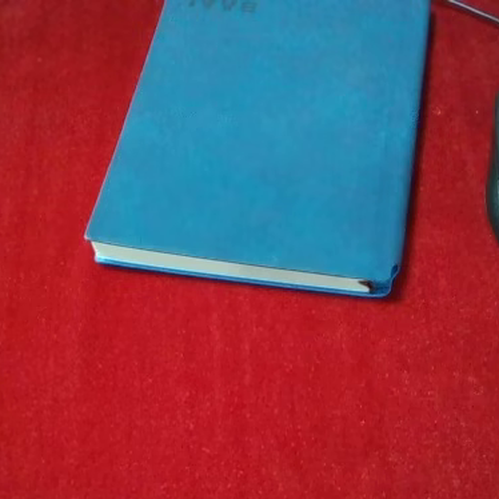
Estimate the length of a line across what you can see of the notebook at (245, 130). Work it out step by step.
Real size ≈ 15.4 cm
Endpoints: (127, 117), (414, 150)
Size in pixels = sqrt((414 - 127)^2 + (150 - 117)^2) = 289 px
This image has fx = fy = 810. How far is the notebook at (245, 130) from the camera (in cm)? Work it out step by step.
Depth = focal length * real size / size in pixels = 810 * 15.4 / 289 = 43.2 cm
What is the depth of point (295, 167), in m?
0.421
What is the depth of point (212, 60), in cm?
46.4
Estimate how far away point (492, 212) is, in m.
0.400
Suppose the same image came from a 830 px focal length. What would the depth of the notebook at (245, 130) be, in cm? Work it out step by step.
Depth = focal length * real size / size in pixels = 830 * 15.4 / 289 = 44.2 cm
